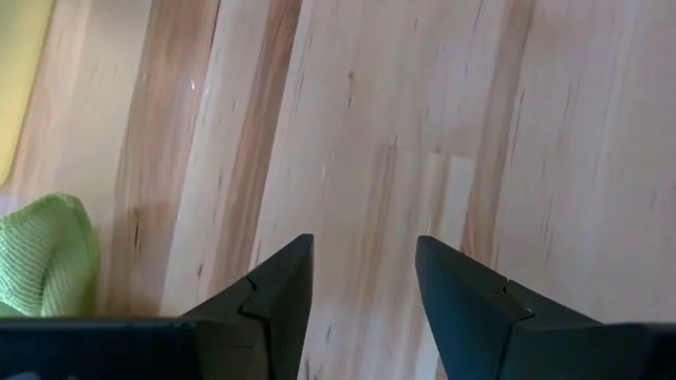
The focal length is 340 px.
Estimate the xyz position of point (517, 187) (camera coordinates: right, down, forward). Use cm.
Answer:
(6.8, -0.2, 13.1)

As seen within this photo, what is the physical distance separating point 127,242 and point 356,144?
13.0cm

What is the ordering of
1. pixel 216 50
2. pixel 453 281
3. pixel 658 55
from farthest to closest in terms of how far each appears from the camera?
1. pixel 216 50
2. pixel 658 55
3. pixel 453 281

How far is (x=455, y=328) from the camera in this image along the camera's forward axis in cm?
7.9

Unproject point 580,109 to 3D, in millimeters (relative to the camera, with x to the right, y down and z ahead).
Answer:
(90, -31, 127)

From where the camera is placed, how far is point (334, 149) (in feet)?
0.493

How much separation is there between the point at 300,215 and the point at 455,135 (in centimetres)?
7.4

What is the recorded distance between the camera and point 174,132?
17.3 centimetres

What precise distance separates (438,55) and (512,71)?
0.097 feet

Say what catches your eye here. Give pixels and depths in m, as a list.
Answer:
- lime towel (43, 259): 0.157 m

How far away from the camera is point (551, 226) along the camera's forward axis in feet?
0.416

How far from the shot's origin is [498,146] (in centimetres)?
13.3

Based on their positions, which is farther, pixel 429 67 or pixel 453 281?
pixel 429 67

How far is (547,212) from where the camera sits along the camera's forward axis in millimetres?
127

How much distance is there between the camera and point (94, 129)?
18.7cm

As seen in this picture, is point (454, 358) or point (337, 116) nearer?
point (454, 358)

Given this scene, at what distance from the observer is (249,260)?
15.7cm

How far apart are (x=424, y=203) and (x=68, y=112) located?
0.202m
